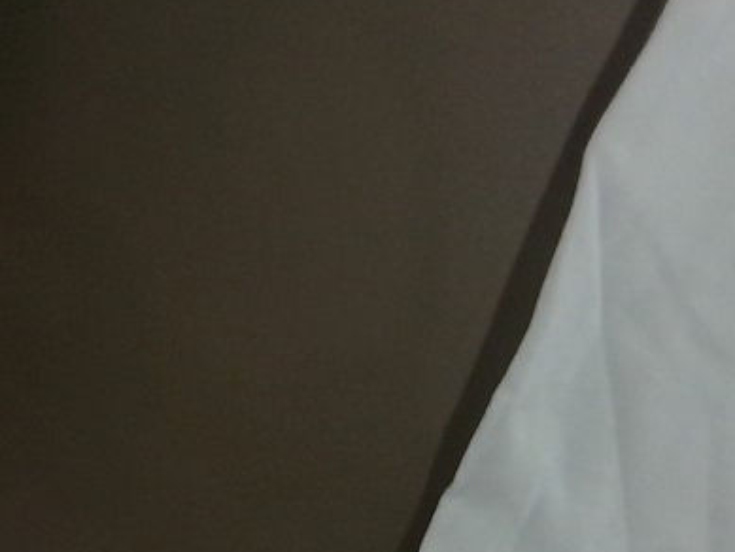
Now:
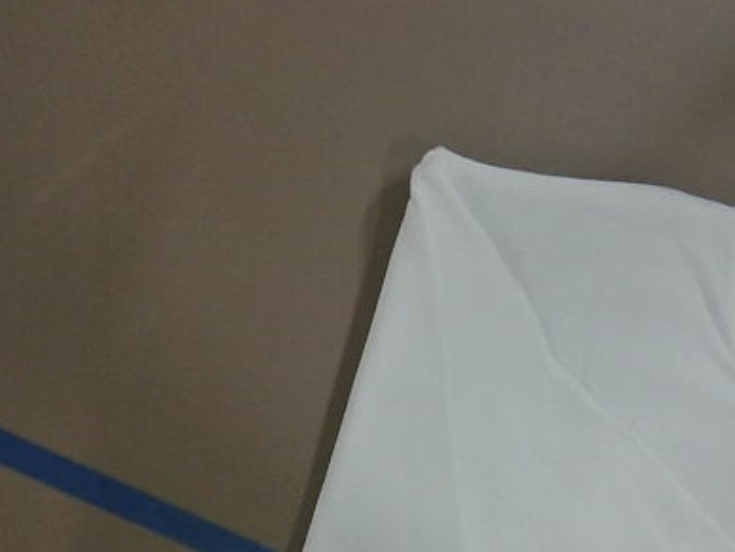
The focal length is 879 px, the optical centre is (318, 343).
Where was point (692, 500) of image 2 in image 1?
out of view
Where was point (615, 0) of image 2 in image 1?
out of view
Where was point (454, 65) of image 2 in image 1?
out of view
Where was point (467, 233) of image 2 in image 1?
out of view
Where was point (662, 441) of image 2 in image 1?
out of view
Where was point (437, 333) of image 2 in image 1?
out of view
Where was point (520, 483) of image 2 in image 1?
out of view
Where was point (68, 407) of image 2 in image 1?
out of view
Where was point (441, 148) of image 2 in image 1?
out of view
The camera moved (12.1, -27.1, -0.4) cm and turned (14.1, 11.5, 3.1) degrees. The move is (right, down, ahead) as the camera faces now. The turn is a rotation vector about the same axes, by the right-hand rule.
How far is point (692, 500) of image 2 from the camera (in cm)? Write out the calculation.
Same point in image 1: out of view, so can't triangulate
Depth ≈ 34.8 cm
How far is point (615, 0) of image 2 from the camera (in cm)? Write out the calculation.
Same point in image 1: out of view, so can't triangulate
Depth ≈ 40.7 cm
